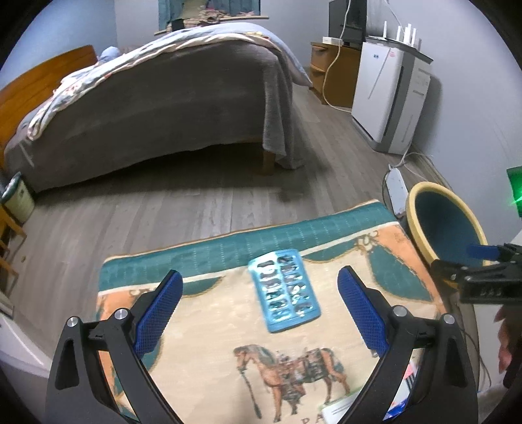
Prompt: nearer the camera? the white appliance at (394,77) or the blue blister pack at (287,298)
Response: the blue blister pack

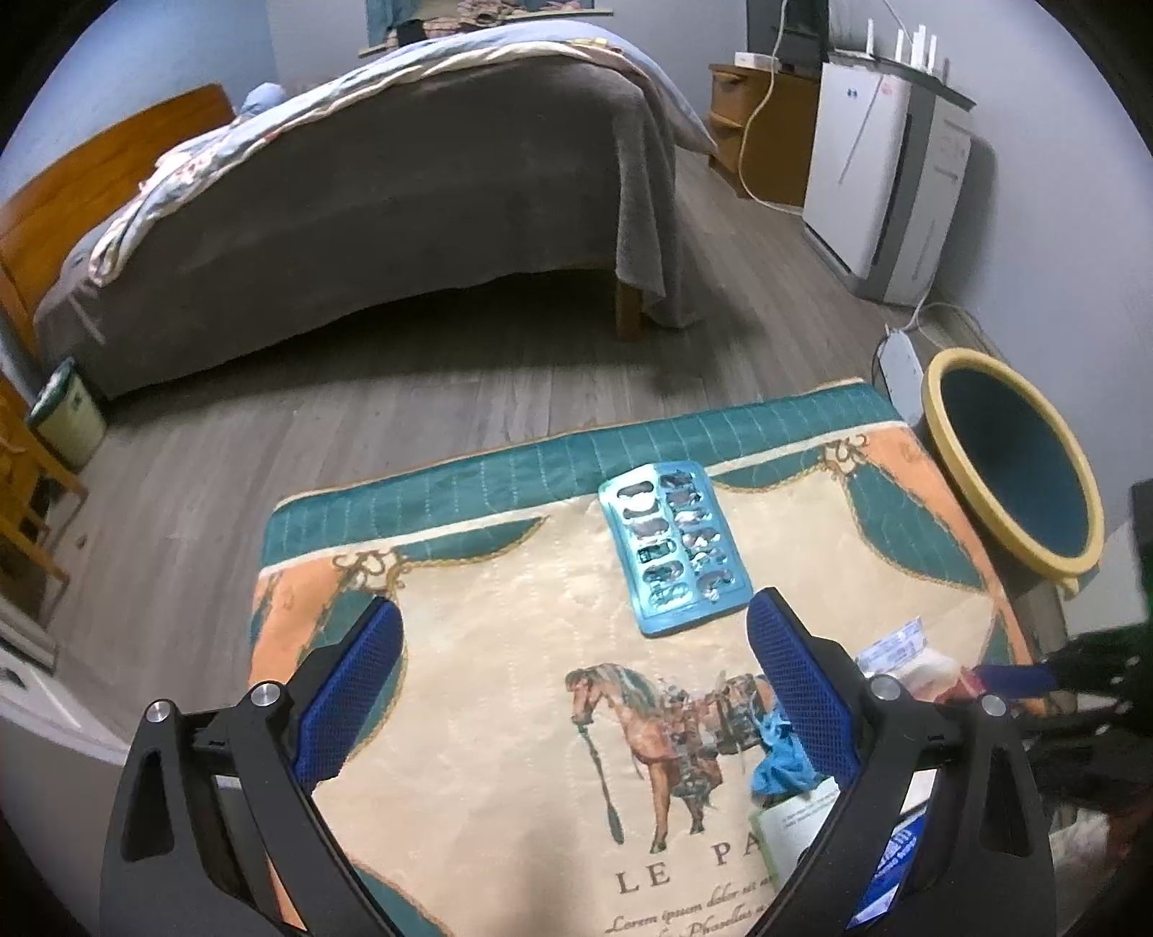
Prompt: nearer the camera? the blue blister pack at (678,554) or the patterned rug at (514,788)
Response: the patterned rug

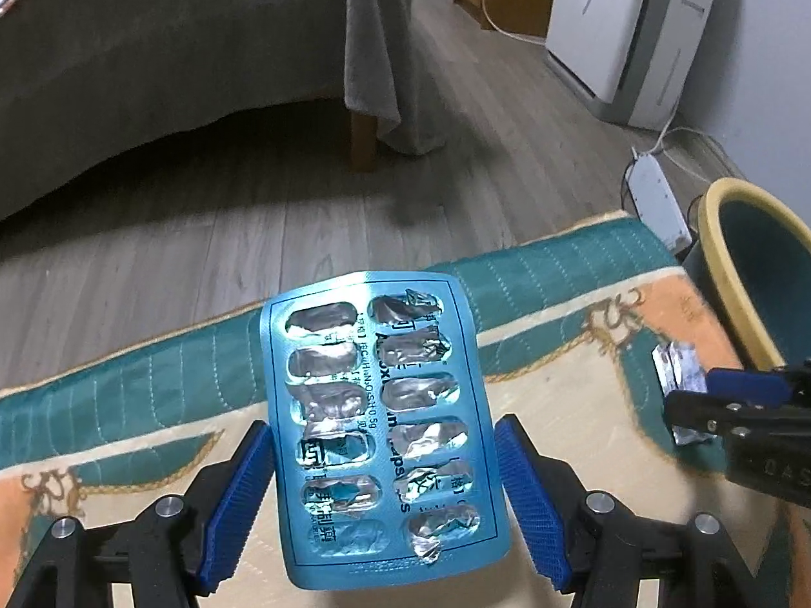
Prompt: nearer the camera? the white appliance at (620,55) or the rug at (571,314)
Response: the rug

